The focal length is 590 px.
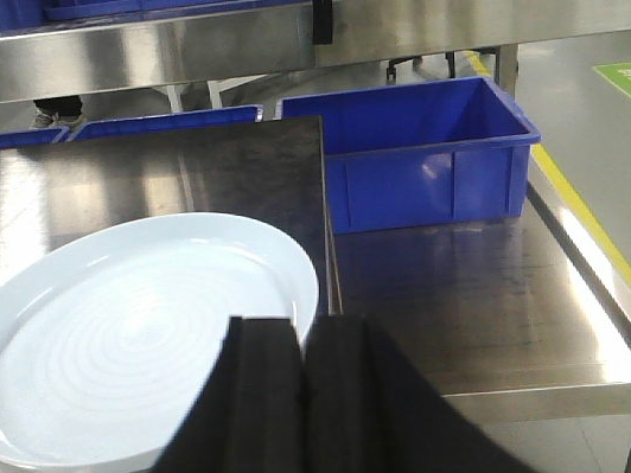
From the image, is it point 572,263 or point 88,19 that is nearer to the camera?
point 88,19

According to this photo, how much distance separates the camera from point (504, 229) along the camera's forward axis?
1107 mm

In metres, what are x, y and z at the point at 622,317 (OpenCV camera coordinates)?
(0.425, 0.111, 0.851)

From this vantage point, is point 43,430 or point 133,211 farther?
point 133,211

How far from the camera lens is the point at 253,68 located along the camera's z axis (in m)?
0.532

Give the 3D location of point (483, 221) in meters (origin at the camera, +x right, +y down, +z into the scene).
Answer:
(0.319, -0.030, 1.141)

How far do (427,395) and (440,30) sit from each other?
1.571 ft

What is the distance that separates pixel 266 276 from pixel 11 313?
13.6cm

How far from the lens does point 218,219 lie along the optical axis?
369 mm

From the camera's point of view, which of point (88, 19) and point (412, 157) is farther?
point (412, 157)

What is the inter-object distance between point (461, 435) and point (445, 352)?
2.649 ft

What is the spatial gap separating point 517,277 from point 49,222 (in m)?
0.760

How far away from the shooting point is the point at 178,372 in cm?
28.6

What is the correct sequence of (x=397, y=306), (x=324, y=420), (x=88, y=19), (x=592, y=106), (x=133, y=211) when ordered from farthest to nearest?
1. (x=592, y=106)
2. (x=397, y=306)
3. (x=88, y=19)
4. (x=133, y=211)
5. (x=324, y=420)

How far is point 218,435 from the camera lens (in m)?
0.084

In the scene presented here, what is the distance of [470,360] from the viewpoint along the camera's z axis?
83.7 cm

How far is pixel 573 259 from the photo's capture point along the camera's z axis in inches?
38.94

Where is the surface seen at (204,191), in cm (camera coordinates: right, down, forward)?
(-8.5, -3.4, 45.0)

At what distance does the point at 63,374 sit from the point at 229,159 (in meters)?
0.247

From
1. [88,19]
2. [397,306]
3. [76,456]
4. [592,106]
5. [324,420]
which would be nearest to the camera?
[324,420]

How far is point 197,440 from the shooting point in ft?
0.273

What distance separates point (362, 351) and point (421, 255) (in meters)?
0.989

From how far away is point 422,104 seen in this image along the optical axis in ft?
4.102
